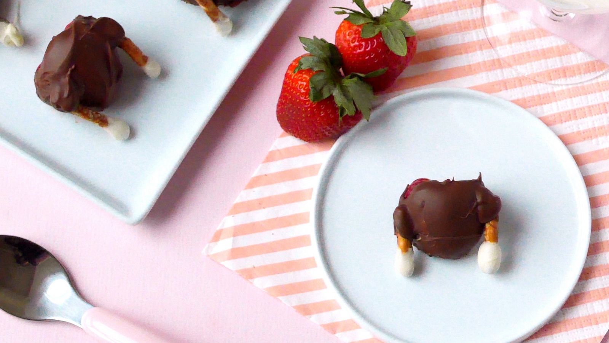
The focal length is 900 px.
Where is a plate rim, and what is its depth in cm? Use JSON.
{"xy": [431, 92], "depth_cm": 38.9}
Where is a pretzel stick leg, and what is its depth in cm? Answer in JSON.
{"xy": [105, 122], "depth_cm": 39.7}
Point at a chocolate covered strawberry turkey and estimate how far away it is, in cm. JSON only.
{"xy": [89, 70], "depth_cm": 38.6}
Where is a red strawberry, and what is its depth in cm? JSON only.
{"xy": [321, 95], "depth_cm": 36.4}
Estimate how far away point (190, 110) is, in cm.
40.5
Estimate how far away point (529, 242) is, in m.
0.377
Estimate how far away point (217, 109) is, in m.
0.409
